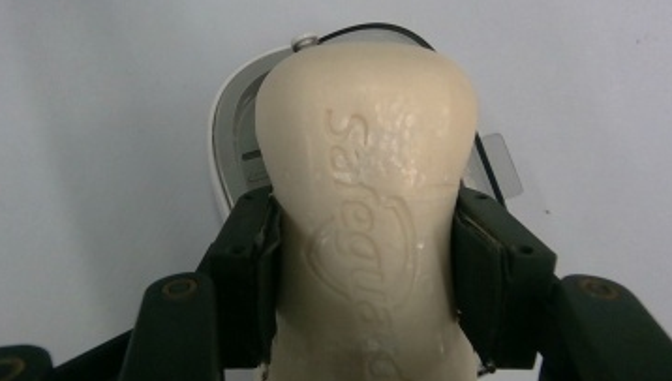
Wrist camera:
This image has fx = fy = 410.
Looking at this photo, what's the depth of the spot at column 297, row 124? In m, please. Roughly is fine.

0.08 meters

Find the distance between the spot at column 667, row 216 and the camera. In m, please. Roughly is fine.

0.20 meters

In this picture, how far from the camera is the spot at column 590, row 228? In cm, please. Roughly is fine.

19 centimeters

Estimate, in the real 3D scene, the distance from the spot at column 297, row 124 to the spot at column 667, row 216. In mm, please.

208 millimeters

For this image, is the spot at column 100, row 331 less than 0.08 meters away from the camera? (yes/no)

no

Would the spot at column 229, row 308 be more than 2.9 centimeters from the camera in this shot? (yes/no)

yes

